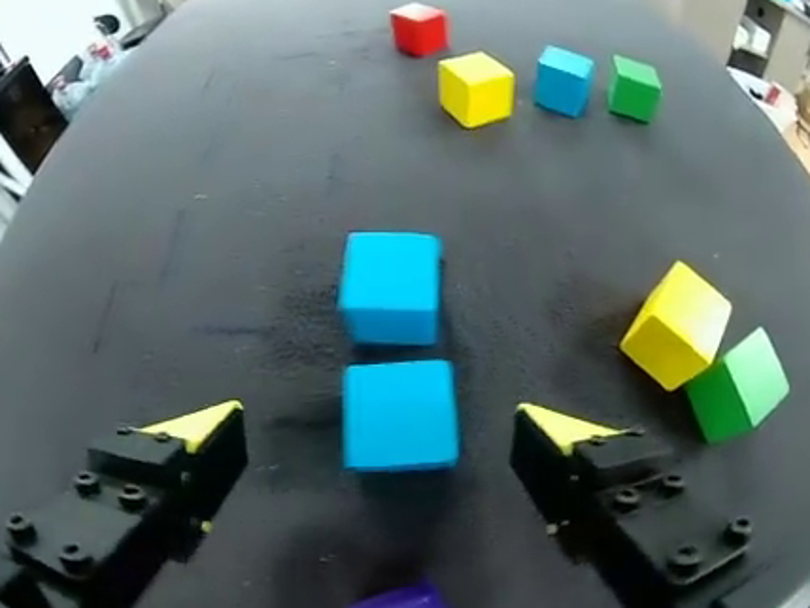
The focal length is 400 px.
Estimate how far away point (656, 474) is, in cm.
6.0
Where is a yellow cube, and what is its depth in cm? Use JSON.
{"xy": [474, 84], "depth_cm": 19.0}
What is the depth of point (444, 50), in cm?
27.1
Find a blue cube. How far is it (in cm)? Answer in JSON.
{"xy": [399, 405], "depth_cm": 10.6}
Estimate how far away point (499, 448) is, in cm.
12.2
